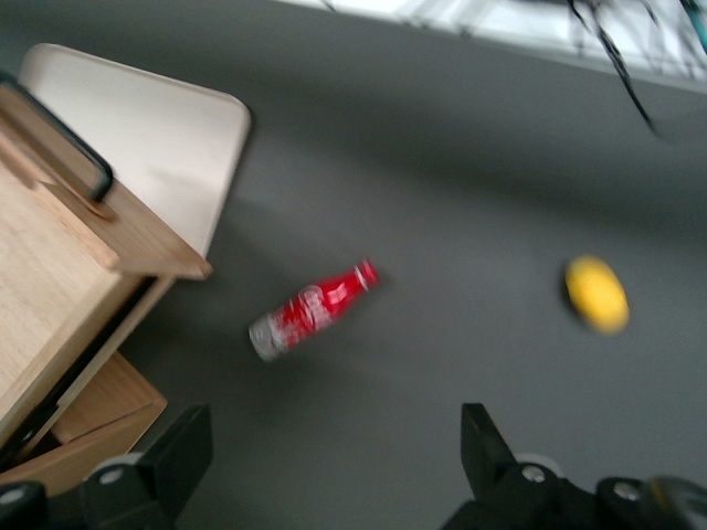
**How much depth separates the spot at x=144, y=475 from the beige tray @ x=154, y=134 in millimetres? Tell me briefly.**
518mm.

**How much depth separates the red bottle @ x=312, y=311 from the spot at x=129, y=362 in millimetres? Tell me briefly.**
92mm.

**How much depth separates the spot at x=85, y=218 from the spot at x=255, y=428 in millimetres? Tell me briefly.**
307mm.

